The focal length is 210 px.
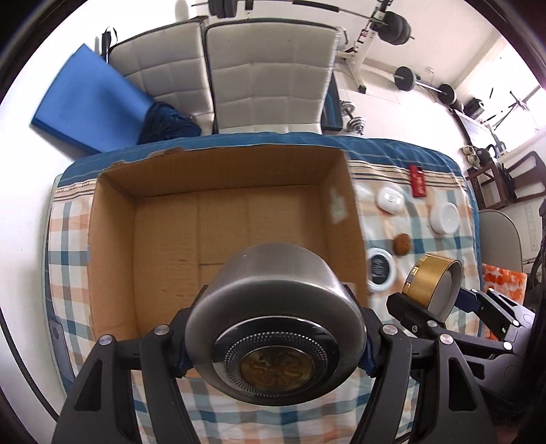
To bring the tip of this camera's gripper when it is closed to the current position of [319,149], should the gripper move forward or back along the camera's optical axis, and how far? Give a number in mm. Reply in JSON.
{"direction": "forward", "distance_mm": 110}

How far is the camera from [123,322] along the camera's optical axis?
0.739ft

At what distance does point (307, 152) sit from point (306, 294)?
0.22 meters

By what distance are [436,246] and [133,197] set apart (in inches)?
22.92

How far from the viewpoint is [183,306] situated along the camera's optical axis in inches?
11.02

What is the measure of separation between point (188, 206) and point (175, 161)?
95 mm

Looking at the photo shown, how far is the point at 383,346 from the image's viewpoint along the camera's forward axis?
0.227 ft

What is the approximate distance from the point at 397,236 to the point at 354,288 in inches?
6.58

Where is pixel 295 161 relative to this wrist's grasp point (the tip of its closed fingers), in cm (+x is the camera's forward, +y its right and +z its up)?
(13.3, 2.8, 12.7)

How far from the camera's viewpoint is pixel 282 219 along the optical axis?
1.047 ft

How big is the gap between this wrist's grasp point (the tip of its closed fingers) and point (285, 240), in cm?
18.5

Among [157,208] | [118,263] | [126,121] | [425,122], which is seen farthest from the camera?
[425,122]

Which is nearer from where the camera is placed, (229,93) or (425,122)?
(229,93)

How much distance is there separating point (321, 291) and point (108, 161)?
1.557 feet

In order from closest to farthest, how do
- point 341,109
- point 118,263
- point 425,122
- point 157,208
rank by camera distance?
point 118,263, point 157,208, point 341,109, point 425,122

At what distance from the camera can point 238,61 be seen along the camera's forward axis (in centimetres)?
45.0

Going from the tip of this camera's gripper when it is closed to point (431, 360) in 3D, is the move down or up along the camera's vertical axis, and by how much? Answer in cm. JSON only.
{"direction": "down", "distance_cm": 2.2}

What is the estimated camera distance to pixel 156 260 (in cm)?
28.8

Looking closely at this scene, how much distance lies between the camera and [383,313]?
30.7cm

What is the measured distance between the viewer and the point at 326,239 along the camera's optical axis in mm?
316

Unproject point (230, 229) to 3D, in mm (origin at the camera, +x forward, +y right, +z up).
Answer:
(310, -65, 5)

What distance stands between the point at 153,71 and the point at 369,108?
1514 millimetres

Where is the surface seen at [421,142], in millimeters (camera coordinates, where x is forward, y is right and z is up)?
(1323, 1241, 750)

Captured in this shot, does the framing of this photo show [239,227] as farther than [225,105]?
No

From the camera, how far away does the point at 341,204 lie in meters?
0.26

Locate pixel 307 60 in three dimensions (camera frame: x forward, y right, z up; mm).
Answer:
(464, 98, 512)

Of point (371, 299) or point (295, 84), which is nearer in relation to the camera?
point (371, 299)
